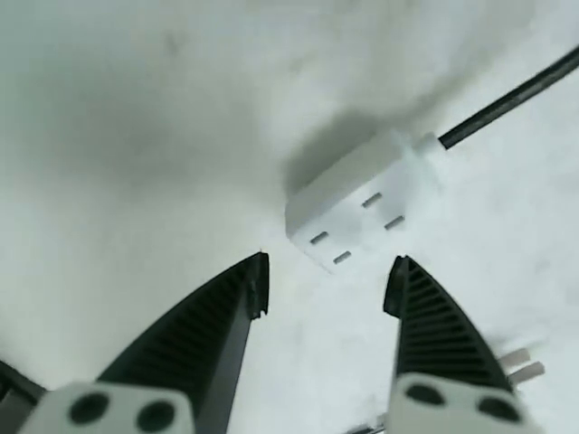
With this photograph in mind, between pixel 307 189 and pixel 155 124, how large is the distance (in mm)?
56

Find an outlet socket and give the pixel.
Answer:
(357,203)

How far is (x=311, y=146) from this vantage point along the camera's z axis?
0.453 ft

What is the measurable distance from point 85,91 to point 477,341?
0.134 metres

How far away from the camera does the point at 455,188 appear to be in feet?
0.470

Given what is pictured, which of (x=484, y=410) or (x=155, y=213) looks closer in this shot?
(x=484, y=410)

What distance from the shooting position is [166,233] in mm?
158

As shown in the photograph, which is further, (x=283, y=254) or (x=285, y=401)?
(x=285, y=401)

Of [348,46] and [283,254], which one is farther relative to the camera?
[283,254]

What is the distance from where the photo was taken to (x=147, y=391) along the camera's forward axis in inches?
2.99

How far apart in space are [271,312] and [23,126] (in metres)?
0.114

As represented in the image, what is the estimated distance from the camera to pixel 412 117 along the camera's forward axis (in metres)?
0.132

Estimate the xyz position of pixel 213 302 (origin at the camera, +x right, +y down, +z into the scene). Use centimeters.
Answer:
(-2.2, 2.2, 10.7)

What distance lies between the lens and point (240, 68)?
126 millimetres

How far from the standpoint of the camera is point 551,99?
127 millimetres

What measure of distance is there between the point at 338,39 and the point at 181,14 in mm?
47

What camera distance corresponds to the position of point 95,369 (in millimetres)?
199

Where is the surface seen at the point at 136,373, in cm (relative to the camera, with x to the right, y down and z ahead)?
(-3.3, 3.2, 8.3)
